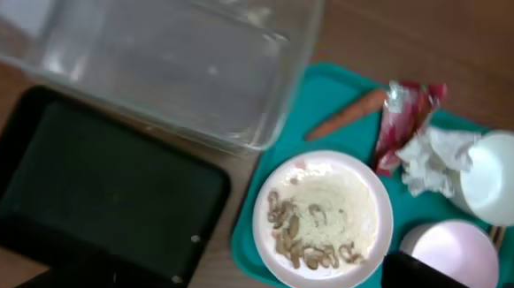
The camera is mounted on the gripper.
1. Sideways, where's the large teal tray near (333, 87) compared to the fingertips, in cm? Tell me briefly.
From here, 11.8 centimetres to the right.
2. Distance and direction, both horizontal and vertical, from the gripper's aim to the white plate near (321, 282), in cm? Tell me briefly.
Slide 9.7 centimetres to the right and 24.1 centimetres down.
3. Is the gripper going to be short of the white tissue near (433, 155) even after moving 12 centimetres in the direction it points? Write 1 for yes and 0 for no.
1
